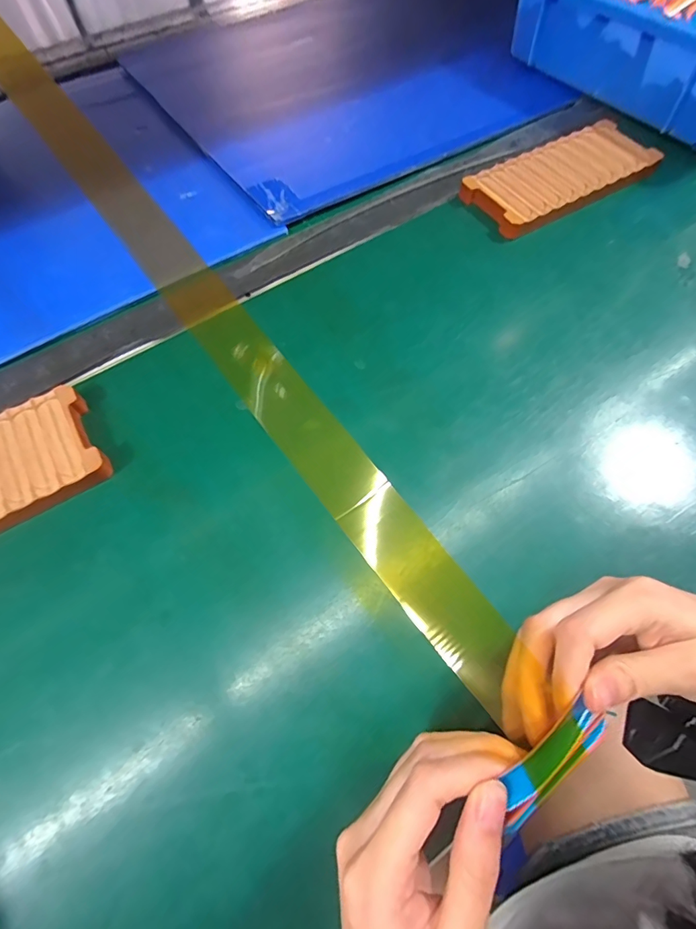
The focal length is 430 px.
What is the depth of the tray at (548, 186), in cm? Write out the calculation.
Endpoints: (491, 217), (656, 148)
Actual span ~ 15.9 cm
Span in the image = sqrt((656 - 491)**2 + (217 - 148)**2) = 179 px
Distance from the camera = focal length * actual span / span in the image = 430 * 15.9 / 179 = 38.2 cm
